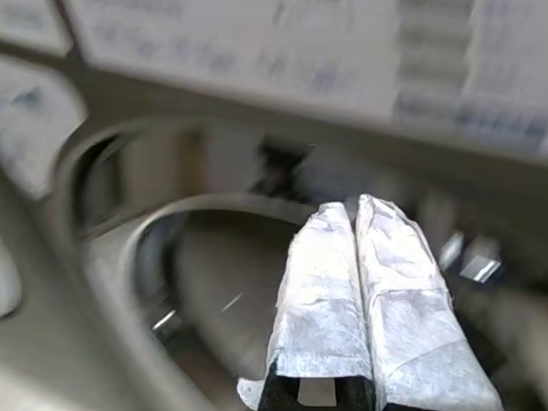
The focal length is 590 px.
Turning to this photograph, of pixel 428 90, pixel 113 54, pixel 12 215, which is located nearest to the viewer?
pixel 428 90

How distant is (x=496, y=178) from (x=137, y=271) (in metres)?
0.382

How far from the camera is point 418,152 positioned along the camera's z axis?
26.2cm

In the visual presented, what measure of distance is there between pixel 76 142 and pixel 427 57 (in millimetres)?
274

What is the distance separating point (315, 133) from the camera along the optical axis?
29.0 cm

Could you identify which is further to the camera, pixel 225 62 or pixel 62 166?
pixel 62 166

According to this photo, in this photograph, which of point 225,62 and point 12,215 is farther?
point 12,215

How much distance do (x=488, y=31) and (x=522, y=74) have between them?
0.020 m

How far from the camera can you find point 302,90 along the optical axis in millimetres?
272

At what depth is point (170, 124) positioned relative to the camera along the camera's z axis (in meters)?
0.345

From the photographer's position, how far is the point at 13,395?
1234mm

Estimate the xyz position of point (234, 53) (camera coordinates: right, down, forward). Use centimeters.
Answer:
(-1.7, -6.8, 27.6)

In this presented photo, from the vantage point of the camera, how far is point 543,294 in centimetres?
28.9

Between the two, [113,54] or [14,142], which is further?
[14,142]

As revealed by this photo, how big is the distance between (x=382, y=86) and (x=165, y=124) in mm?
146

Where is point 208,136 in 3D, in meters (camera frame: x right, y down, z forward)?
(-0.037, -0.039, 0.349)

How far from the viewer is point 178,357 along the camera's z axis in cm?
64.5

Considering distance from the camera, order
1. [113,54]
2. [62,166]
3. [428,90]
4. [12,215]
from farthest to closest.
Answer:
1. [12,215]
2. [62,166]
3. [113,54]
4. [428,90]

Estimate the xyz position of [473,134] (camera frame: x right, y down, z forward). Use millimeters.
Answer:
(80, -29, 240)

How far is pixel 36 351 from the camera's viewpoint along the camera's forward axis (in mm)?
979

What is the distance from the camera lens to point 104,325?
0.704m

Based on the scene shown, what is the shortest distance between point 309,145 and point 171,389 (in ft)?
1.593

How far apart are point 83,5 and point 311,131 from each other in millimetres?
129
